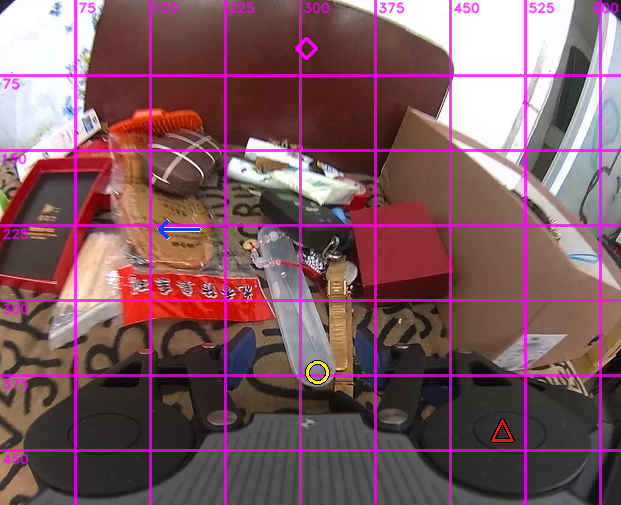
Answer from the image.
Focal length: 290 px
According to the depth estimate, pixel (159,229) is 17.9 cm from the camera.
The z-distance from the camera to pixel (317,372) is 16.9 cm.
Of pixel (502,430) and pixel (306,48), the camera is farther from pixel (306,48).
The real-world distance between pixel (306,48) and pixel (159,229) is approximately 27.6 cm.
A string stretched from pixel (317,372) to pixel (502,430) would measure 13.2 cm.
